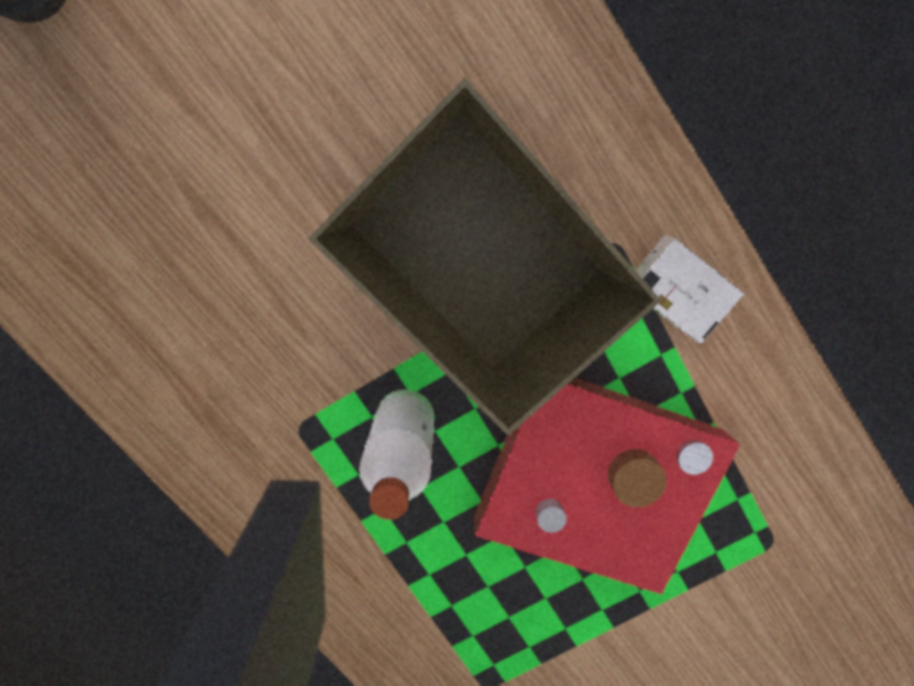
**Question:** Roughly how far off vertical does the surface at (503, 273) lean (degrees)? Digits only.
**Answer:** 90

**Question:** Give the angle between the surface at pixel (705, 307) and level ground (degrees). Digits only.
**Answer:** 0

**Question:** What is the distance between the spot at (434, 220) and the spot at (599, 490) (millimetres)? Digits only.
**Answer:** 323

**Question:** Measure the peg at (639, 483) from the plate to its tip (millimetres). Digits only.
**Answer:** 22

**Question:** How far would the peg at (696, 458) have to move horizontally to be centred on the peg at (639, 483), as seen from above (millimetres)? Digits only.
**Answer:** 63

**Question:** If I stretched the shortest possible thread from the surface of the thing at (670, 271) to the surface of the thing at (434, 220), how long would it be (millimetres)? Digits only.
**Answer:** 24

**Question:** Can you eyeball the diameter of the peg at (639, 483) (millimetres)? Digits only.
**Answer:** 53

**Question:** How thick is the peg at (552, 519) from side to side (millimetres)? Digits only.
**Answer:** 29

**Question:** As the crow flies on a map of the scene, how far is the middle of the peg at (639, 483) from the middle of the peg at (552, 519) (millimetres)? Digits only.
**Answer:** 95

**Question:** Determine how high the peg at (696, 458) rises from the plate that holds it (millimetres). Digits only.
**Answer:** 8

